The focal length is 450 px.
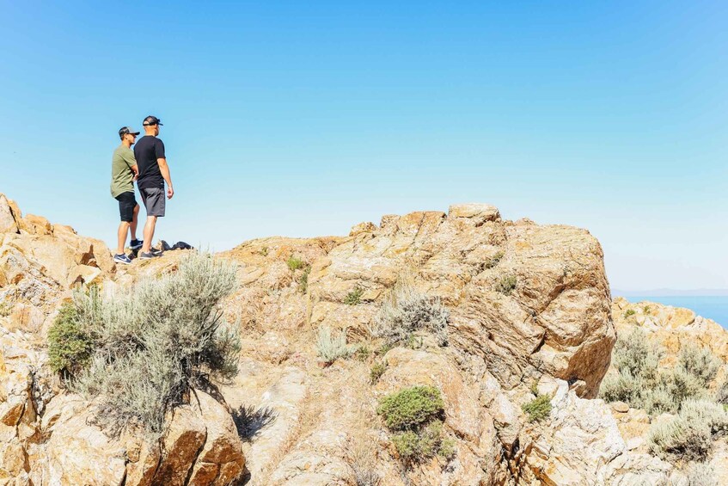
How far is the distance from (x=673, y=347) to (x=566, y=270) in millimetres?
12324

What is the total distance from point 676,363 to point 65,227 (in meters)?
20.5

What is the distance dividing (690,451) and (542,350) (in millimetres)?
4876

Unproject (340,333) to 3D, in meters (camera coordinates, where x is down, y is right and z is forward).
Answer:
(2.13, -0.55, 10.64)

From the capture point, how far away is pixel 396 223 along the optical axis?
13.7 metres

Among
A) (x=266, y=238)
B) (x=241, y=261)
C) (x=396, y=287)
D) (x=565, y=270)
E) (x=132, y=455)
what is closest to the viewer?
(x=132, y=455)

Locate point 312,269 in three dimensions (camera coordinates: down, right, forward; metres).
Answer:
(0.77, -1.50, 13.12)

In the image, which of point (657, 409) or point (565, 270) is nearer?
point (565, 270)

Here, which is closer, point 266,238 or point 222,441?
point 222,441

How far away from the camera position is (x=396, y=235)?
13383 mm

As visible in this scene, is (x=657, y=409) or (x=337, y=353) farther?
(x=657, y=409)

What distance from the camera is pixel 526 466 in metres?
8.73

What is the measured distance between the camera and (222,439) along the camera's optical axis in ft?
20.4

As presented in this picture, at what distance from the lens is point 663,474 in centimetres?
886

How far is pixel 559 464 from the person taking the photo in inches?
337

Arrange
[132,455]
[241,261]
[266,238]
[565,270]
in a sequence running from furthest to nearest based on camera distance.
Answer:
[266,238] > [241,261] > [565,270] > [132,455]

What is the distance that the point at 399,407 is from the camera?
312 inches

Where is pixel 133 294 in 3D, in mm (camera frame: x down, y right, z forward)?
(809, -3614, 7086)

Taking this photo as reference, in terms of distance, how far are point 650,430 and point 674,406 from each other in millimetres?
3997

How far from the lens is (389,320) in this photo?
10.3m

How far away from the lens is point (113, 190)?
12156mm

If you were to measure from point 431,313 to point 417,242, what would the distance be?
299 cm

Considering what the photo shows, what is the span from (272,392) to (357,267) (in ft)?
14.7
